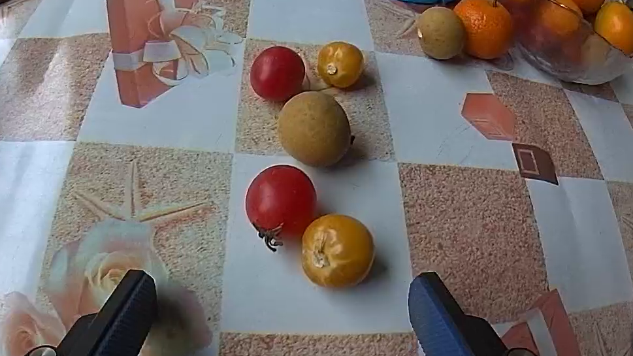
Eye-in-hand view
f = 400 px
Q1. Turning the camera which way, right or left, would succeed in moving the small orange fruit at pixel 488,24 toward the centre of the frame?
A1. Right

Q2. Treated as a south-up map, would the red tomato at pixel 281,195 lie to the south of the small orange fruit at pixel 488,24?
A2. No

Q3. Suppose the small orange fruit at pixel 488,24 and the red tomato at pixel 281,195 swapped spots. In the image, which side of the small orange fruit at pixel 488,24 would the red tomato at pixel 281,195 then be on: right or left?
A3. Right

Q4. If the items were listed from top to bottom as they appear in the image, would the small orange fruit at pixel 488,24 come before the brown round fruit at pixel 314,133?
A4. Yes

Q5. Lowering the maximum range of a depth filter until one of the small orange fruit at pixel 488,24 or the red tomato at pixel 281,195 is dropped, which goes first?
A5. The small orange fruit

